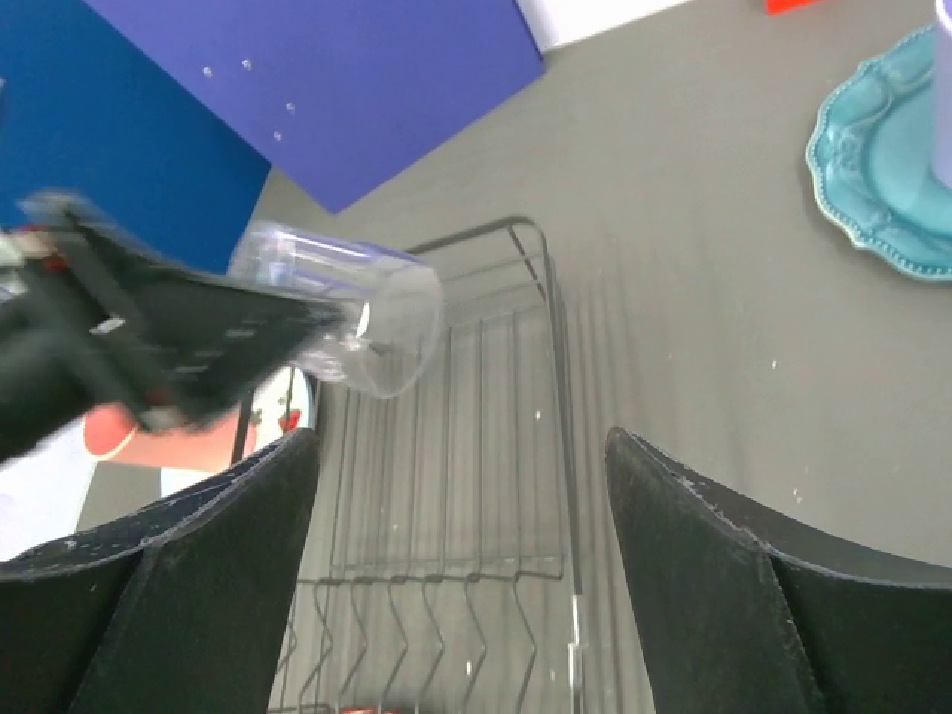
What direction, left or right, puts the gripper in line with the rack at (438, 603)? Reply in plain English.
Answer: Relative to the end effector, the rack at (438, 603) falls on the left.
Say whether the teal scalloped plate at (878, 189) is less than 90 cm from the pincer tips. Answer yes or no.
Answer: yes
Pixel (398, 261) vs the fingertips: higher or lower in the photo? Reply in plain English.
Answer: Pixel (398, 261) is higher in the photo.
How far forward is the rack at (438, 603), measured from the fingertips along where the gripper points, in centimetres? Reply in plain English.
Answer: Projected onto the approach axis, the distance from the fingertips to the rack at (438, 603) comes to 6.0 cm.
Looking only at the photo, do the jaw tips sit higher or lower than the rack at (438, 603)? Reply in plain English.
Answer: In the photo, the jaw tips appear higher than the rack at (438, 603).
